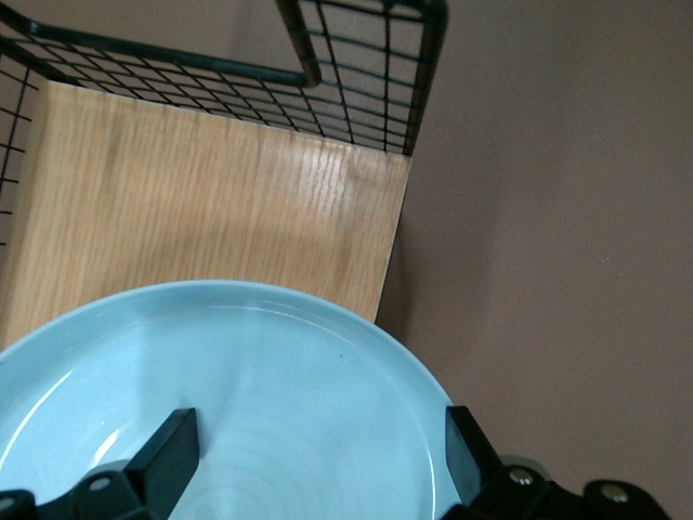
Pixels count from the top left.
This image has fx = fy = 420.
(1) Camera distance of pixel (337, 483)?
Solution: 0.151 metres
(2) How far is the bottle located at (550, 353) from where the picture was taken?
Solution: I can't tell, because I don't see any bottle.
(3) Could you tell me how far apart the pale-blue plate located at (271, 369) and pixel (57, 288) really are?
Solution: 0.094 metres
(4) Which of these two is further from the camera: pixel (437, 319), pixel (262, 311)?
Solution: Pixel (437, 319)
